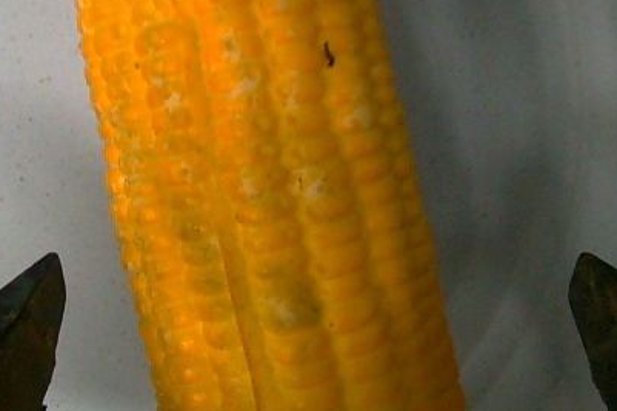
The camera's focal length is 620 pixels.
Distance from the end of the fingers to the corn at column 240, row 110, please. 3.4 centimetres
